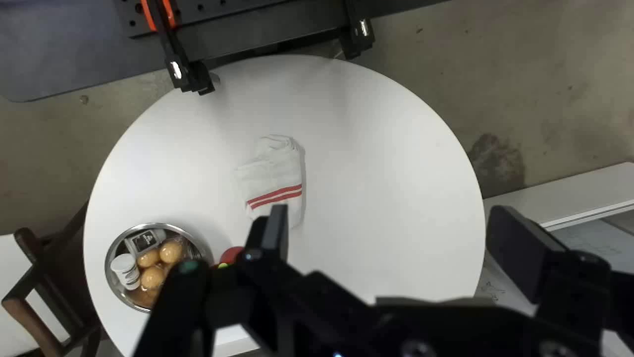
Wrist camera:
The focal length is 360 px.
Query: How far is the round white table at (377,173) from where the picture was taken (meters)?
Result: 0.792 m.
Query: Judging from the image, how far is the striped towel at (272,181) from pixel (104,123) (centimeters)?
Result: Just about 110.3 cm.
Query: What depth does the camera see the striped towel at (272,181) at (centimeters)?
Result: That's 75.1 cm.
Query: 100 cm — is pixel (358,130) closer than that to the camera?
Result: Yes
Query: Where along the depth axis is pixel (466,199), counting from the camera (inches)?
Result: Depth: 32.6 in.
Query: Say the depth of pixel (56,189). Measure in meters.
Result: The camera is 1.552 m from pixel (56,189).
